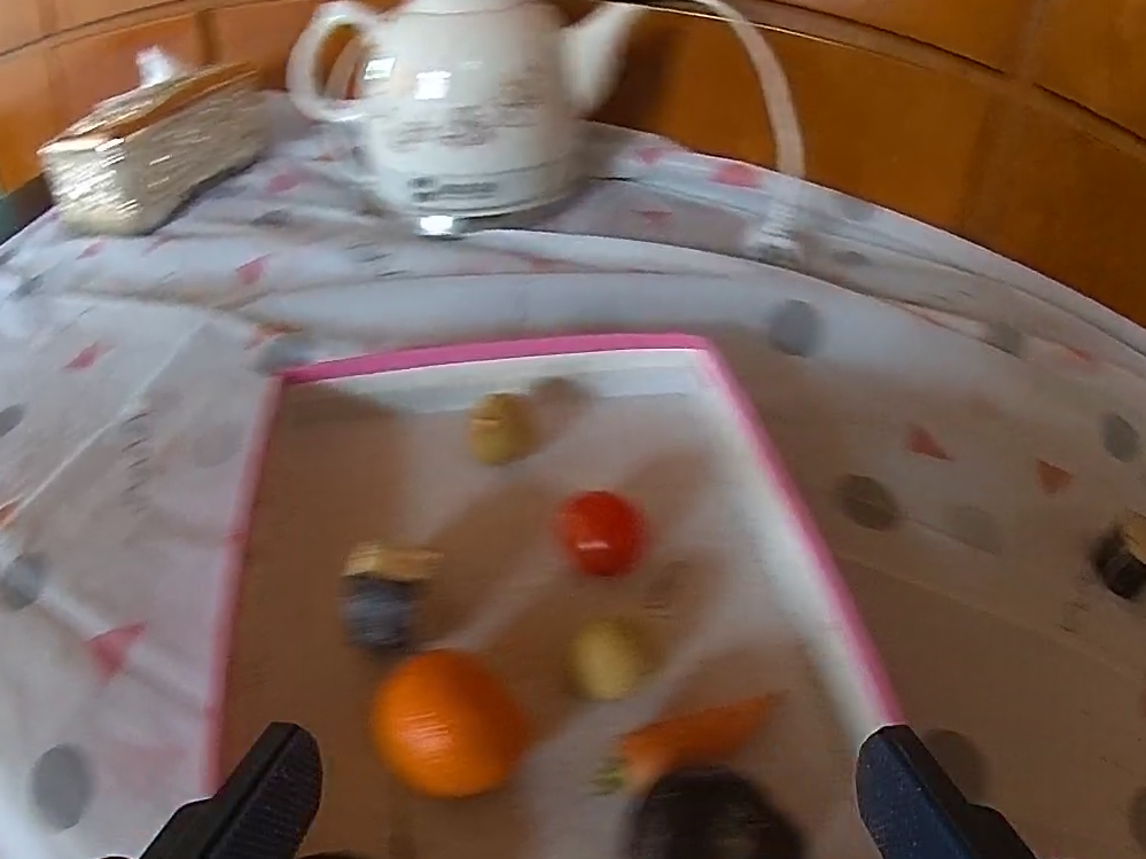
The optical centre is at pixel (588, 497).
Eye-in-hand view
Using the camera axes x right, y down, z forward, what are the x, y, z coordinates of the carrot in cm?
3.4, 5.9, 19.4
